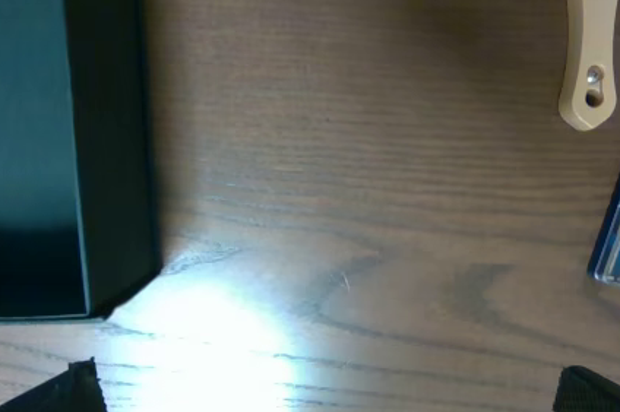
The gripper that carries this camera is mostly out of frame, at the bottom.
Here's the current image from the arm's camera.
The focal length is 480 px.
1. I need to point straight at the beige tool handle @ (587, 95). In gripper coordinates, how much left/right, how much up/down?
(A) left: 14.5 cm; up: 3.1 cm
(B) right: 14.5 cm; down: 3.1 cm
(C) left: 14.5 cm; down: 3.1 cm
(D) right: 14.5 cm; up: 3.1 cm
(D) right: 14.5 cm; up: 3.1 cm
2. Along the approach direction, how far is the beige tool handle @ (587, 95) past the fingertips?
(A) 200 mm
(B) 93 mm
(A) 200 mm
